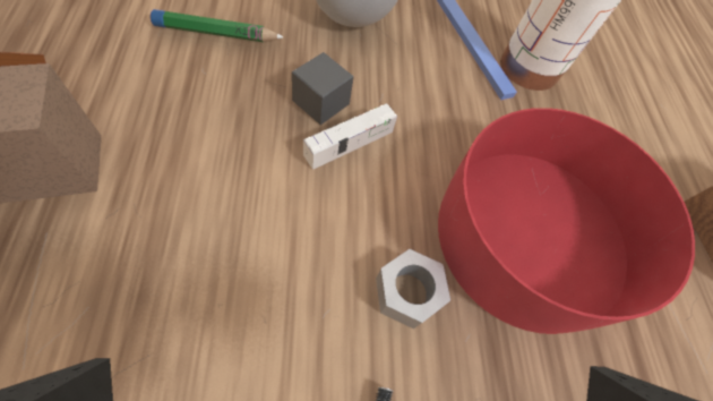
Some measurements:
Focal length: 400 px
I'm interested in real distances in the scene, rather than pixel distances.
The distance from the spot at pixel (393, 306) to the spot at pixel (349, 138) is 3.9 inches.
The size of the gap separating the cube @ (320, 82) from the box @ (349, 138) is 0.6 inches.
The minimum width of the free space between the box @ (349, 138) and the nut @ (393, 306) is 2.9 inches.
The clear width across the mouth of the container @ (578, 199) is 4.4 inches.
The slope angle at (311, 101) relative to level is 90°.
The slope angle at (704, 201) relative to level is 90°.
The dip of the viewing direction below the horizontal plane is 61°.
